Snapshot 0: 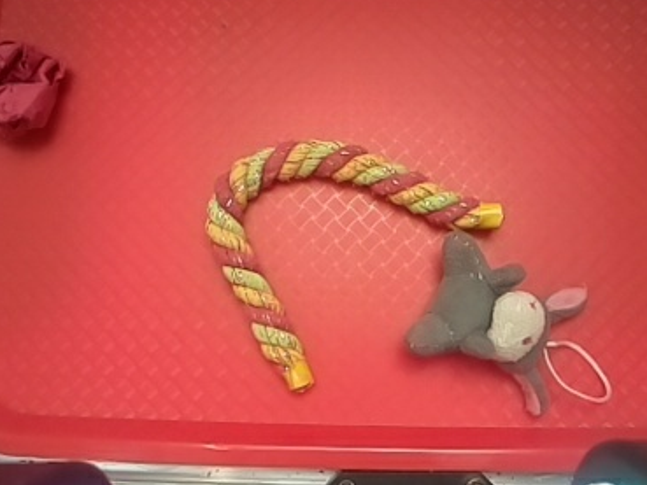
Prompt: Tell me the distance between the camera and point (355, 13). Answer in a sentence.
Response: The photo places point (355, 13) at a depth of 316mm.

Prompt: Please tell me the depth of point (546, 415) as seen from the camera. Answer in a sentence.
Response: The camera is separated from point (546, 415) by 273mm.

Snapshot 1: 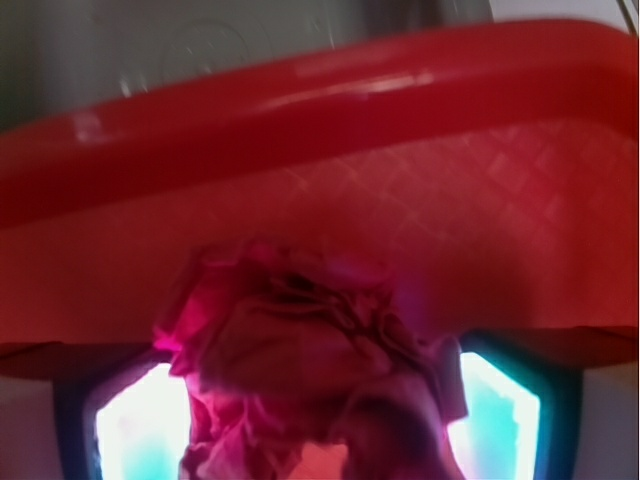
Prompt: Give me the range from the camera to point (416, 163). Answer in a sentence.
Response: The photo places point (416, 163) at a depth of 95mm.

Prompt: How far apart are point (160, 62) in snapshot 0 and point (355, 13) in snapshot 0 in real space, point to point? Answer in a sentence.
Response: As the crow flies, point (160, 62) in snapshot 0 to point (355, 13) in snapshot 0 is 108mm.

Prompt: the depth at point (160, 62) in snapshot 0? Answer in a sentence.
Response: Point (160, 62) in snapshot 0 has a depth from the camera of 317mm.

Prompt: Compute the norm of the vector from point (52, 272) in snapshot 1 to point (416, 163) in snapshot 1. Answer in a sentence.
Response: From point (52, 272) in snapshot 1 to point (416, 163) in snapshot 1 it is 118mm.

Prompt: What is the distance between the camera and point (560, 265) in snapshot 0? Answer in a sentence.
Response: Along the camera's viewing axis, point (560, 265) in snapshot 0 is 288mm out.

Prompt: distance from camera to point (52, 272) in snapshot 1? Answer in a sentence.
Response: Seen from the camera, point (52, 272) in snapshot 1 lies at a depth of 101mm.

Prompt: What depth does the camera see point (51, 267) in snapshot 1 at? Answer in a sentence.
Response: From the lens, point (51, 267) in snapshot 1 is about 101mm away.

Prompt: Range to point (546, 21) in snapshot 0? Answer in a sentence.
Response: Point (546, 21) in snapshot 0 has a depth from the camera of 311mm.

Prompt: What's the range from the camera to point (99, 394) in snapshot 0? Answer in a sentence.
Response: Along the camera's viewing axis, point (99, 394) in snapshot 0 is 288mm out.

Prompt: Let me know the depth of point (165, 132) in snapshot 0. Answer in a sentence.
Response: Point (165, 132) in snapshot 0 lies at roughly 310mm from the camera.

